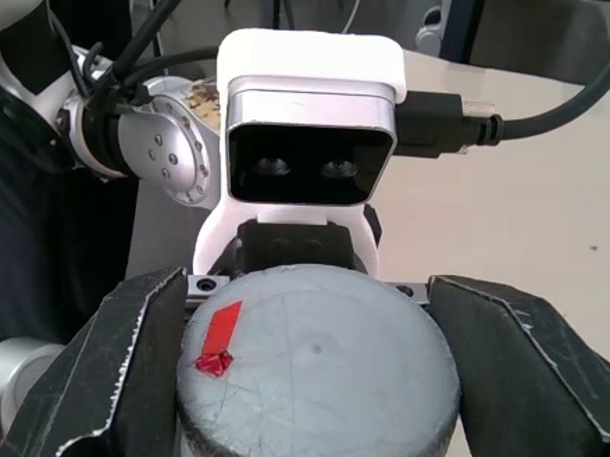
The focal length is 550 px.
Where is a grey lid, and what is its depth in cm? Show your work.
Location: (325, 422)
Edge pixels: (178, 392), (457, 392)
Apparent size = 457 − 178 = 279 px
Real size ≈ 4.2 cm
Distance from the camera = focal length × real size ÷ apparent size = 550 × 4.2 ÷ 279 = 8.3 cm
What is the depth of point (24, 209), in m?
0.73
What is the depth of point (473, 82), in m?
0.61
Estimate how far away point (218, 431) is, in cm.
7.6
